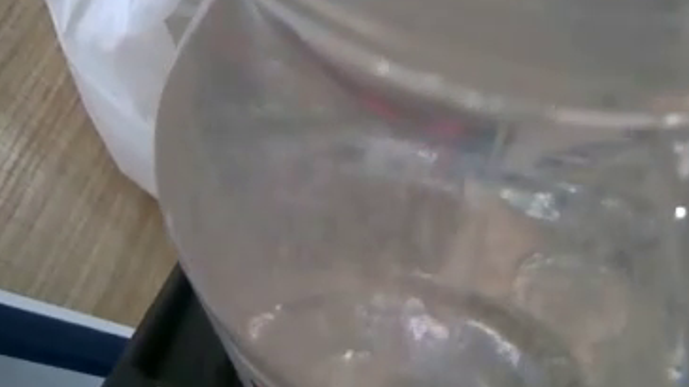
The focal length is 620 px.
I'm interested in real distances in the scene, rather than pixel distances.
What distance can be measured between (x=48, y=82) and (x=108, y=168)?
0.124 ft

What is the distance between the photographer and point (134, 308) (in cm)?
24.0

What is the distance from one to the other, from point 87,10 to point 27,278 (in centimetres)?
9.0

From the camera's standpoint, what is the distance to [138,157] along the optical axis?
22.4 centimetres

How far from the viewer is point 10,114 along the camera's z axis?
0.692ft

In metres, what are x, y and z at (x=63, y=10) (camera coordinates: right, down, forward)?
(-0.089, -0.058, 0.198)

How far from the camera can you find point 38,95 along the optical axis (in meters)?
0.220

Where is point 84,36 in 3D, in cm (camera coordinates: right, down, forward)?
(-8.2, -4.9, 19.8)

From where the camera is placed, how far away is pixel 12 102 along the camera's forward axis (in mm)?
212

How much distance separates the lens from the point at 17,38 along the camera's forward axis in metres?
0.217

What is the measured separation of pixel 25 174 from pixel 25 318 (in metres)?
0.085

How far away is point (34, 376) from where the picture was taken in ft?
0.469

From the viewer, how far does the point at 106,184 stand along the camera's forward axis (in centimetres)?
23.8

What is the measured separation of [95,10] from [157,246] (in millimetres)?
99

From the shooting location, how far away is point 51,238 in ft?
0.709

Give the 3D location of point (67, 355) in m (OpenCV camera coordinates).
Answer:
(-0.067, 0.040, 0.149)
